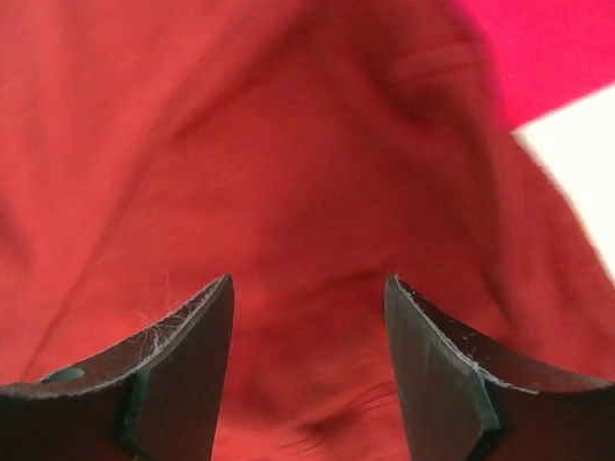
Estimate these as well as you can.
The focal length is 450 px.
1. If you measured straight from the point at (71,85) to the point at (435,281) with a ruler, what would you get?
17 cm
2. If you measured straight from the point at (392,47) to the point at (121,49) with a ruler, what would you get?
11 cm
3. If you measured straight from the point at (573,266) to the point at (209,303) with a ruler, what would you get?
12 cm
4. What's the distance to the point at (71,85) from the camera position?
19 cm
5. depth from camera for the point at (435,281)
16 cm
6. Let me know the depth of the point at (121,49).
18 cm
7. Say the depth of the point at (298,389).
18 cm
